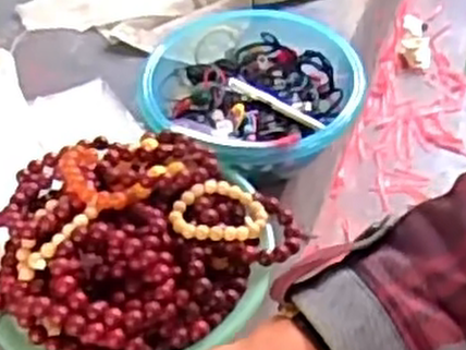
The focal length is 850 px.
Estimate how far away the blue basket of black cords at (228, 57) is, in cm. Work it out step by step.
Edges: (135, 93), (365, 93)
True size ~ 24.1 cm
Size in the image = 365 - 135 = 230 px
Depth = focal length * true size / size in the image = 850 * 24.1 / 230 = 89.1 cm
